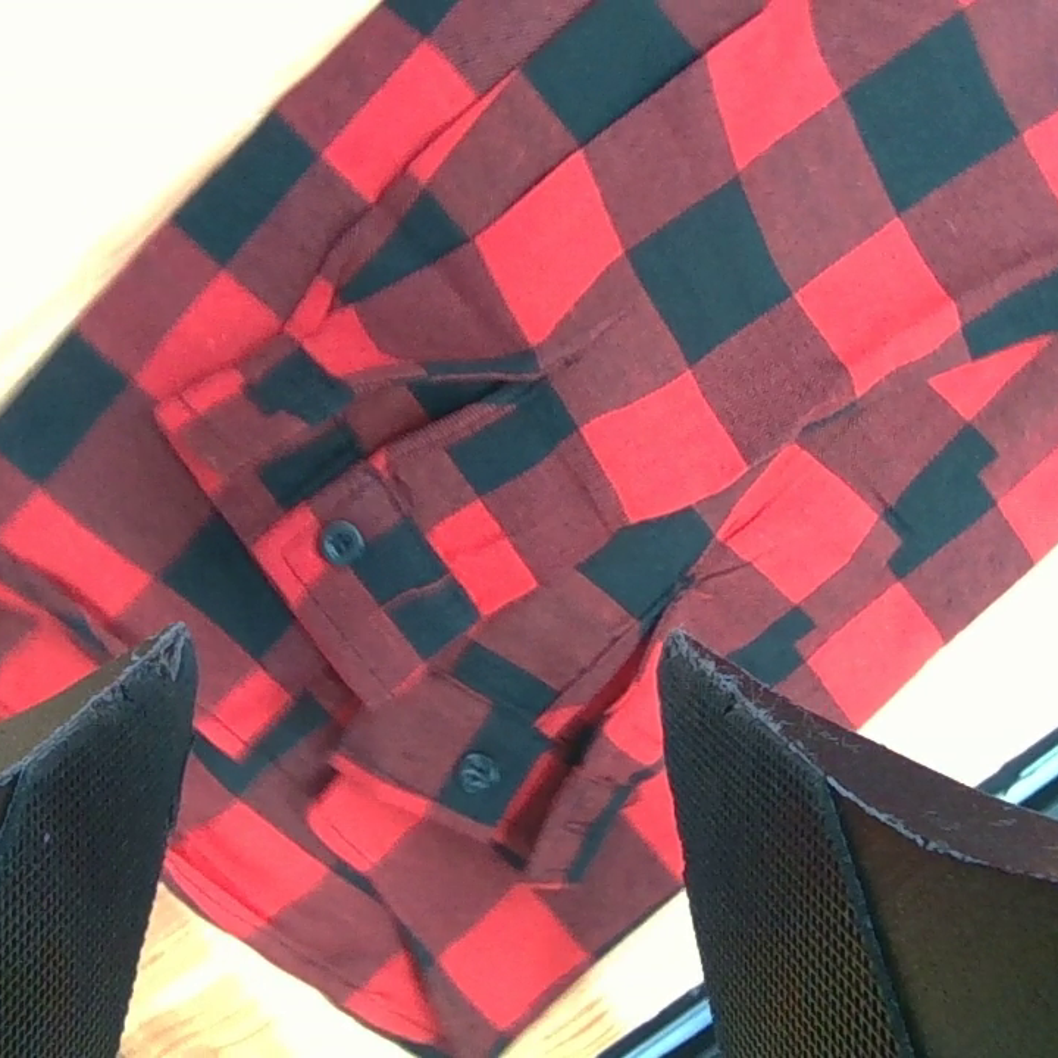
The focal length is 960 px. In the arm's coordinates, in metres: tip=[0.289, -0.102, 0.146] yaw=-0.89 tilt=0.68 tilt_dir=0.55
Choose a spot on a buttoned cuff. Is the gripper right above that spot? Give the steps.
Buttoned cuff: at (404, 597)
Going straight down, the gripper lands at: (381, 515)
Offset right in the picture ≈ 0.008 m
Offset up in the picture ≈ -0.024 m
Picture right, in the arm's axes = (cos(yaw), sin(yaw)) = (cos(-0.89), sin(-0.89)) = (0.629, -0.777)
Picture up, in the arm's axes = (-sin(yaw), cos(yaw)) = (0.777, 0.629)
Move = offset right × picture right + offset up × picture up = 0.008 × (0.629, -0.777) + (-0.024) × (0.777, 0.629) = (-0.014, -0.021) m
Target = tip + move = (0.289, -0.102) + (-0.014, -0.021) = (0.275, -0.123) m
Distance to move = √((-0.014)² + (-0.021)²) = 0.025 m
Lined up (within 0.02 m)? 0.025 ≥ 0.02, so no
